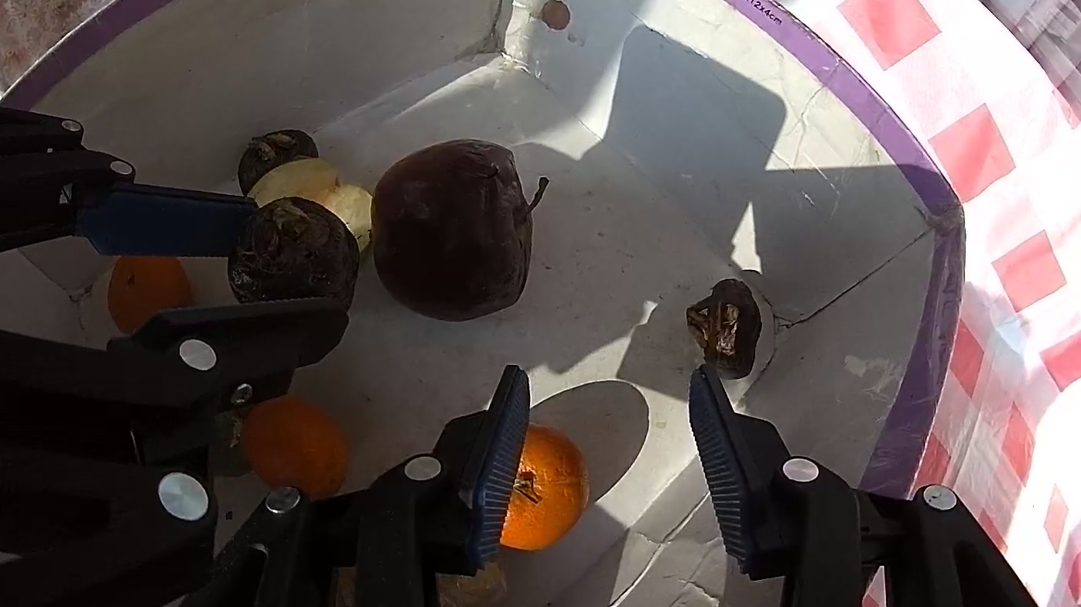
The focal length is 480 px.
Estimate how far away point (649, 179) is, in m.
0.25
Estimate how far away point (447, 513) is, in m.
0.07
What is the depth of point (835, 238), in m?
0.19
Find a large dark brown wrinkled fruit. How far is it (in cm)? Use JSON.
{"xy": [452, 215], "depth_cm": 14.3}
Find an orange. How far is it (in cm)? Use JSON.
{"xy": [551, 484], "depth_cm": 13.5}
